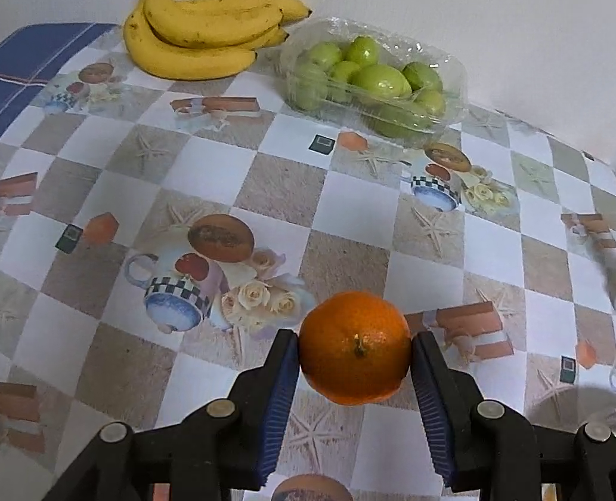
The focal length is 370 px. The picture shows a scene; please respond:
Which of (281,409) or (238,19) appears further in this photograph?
(238,19)

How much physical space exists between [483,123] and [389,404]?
347 millimetres

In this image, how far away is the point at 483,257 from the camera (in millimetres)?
301

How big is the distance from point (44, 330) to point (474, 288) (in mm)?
351

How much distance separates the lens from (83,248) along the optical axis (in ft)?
0.854

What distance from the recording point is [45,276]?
0.244 meters

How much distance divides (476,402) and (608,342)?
1.106ft

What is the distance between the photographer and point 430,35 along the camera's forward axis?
1.193 feet

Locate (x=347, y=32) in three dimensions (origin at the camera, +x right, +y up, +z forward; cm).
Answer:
(4.1, 25.4, 37.2)

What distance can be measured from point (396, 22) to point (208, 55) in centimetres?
22.0

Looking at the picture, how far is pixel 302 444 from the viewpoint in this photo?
21.7cm

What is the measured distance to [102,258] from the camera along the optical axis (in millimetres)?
259

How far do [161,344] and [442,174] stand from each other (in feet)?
0.970

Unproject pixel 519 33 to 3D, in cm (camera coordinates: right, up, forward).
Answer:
(24.1, 25.7, 32.2)

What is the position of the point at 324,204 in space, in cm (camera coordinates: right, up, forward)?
(1.4, 3.8, 30.7)

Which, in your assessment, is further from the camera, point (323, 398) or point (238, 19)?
point (238, 19)

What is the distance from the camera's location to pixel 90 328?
233 mm

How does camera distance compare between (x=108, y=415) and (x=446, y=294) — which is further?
(x=446, y=294)

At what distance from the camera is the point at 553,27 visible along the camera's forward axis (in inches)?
11.77

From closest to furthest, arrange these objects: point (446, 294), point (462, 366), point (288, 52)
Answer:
1. point (462, 366)
2. point (446, 294)
3. point (288, 52)

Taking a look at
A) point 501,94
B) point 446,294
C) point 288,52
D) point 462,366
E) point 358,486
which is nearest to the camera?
point 358,486

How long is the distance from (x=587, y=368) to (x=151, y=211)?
1.363 feet

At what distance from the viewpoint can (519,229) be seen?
0.323 m
